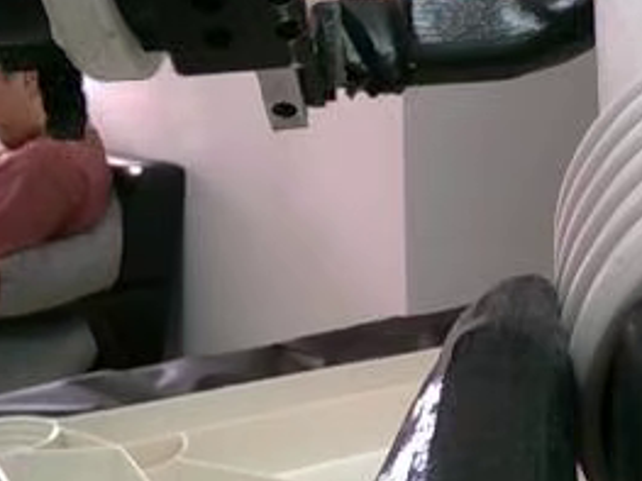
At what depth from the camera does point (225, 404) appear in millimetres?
513

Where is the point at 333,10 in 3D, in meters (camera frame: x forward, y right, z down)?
(0.222, 0.003, -0.051)

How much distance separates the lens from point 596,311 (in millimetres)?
78

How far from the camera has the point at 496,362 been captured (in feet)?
0.24

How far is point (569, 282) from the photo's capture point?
8.7 centimetres

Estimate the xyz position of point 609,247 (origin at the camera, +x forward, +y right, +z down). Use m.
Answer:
(0.082, 0.025, 0.001)

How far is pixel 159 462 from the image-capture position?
0.49m

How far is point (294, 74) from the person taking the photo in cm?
20.6

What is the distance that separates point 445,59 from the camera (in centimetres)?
22.1

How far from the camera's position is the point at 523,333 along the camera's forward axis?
78 millimetres

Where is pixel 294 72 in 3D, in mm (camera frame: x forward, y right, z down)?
(205, -5, -34)

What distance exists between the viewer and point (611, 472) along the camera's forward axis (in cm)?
7.7
